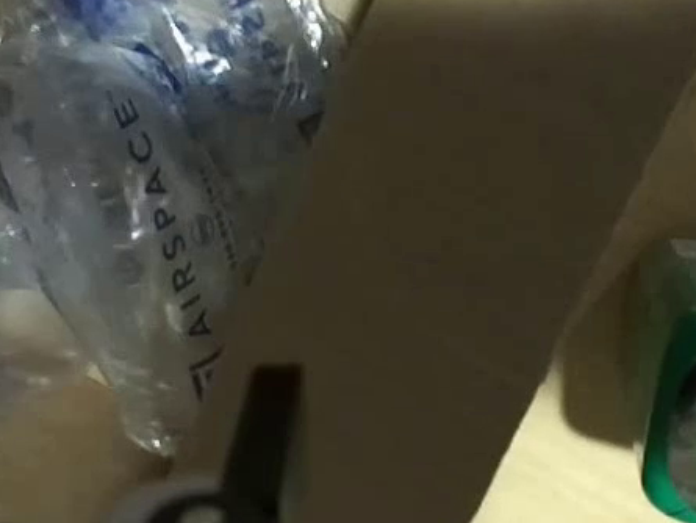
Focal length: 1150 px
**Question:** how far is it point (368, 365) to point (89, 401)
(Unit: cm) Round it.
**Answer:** 25 cm.

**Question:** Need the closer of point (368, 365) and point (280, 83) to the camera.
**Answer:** Point (368, 365).

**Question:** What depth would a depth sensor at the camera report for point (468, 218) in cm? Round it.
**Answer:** 29 cm.

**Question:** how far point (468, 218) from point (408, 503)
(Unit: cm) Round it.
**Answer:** 8 cm.

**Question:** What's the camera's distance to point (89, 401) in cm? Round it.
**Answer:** 52 cm.

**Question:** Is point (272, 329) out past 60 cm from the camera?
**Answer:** No.

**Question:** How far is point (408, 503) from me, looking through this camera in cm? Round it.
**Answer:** 30 cm.

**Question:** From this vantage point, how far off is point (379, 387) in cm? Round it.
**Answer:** 30 cm.

